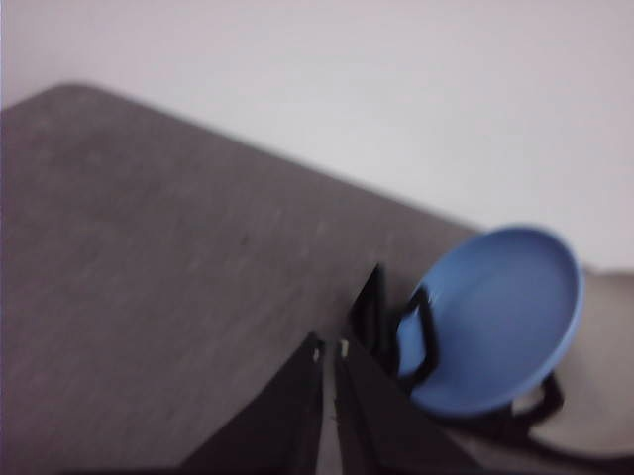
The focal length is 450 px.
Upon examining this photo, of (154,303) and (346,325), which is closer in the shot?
(154,303)

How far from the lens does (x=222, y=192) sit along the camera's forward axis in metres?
0.618

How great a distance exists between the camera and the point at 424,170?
30.98 inches

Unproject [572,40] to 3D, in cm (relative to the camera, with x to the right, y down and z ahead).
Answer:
(35.1, -28.6, 65.6)

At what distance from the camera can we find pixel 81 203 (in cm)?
49.7

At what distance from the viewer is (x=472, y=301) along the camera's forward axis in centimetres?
46.5

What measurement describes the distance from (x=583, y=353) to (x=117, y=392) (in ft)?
1.442

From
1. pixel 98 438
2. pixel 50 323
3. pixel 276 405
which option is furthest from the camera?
pixel 50 323

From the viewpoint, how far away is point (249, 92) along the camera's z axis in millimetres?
733

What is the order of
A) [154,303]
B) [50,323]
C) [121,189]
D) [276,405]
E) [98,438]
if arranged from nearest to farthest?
[276,405] < [98,438] < [50,323] < [154,303] < [121,189]

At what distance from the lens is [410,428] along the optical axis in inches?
3.08

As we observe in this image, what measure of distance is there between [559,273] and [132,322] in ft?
1.231

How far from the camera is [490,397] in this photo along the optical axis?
35.6cm

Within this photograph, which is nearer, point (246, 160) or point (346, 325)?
point (346, 325)

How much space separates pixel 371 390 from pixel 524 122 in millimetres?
738

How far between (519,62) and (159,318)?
0.613 meters

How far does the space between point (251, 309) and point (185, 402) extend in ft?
0.408

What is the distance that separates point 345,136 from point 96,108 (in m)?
0.387

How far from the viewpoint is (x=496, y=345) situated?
15.91 inches

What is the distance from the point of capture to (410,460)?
0.070 m

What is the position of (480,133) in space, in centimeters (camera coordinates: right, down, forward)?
(24.8, -17.1, 74.3)

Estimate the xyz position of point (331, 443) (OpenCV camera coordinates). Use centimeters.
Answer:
(0.1, 17.2, 37.4)

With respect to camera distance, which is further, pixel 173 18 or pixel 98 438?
pixel 173 18
